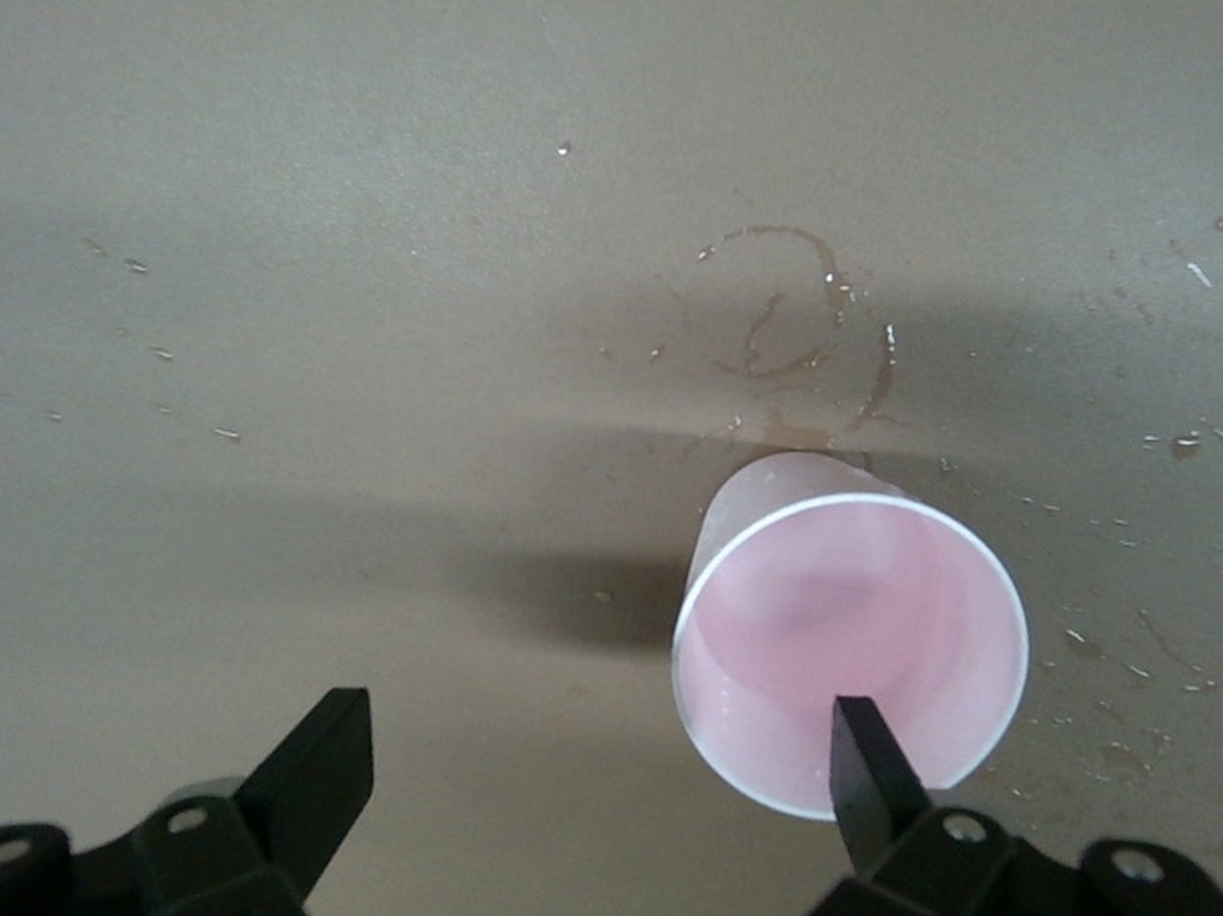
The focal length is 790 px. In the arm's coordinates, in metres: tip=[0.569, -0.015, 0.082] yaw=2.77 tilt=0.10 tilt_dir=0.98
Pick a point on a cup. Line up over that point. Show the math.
Cup: pixel (832, 586)
Going straight down, the gripper lands at: (626, 583)
Error right in the image ~ 0.066 m
Error up in the image ~ 0.000 m
Image right, in the arm's axes = (cos(yaw), sin(yaw)) = (cos(2.77), sin(2.77)) = (-0.932, 0.363)
Image up, in the arm's axes = (-sin(yaw), cos(yaw)) = (-0.363, -0.932)
Move = error right * image right + error up * image up = 0.066 * (-0.932, 0.363) + 0.000 * (-0.363, -0.932) = (-0.062, 0.024) m
Goal = tip + move = (0.569, -0.015) + (-0.062, 0.024) = (0.507, 0.009) m
Distance to move = sqrt((-0.062)**2 + 0.024**2) = 0.066 m
Lined up to begin with (within 0.02 m)? 0.066 >= 0.02, so no
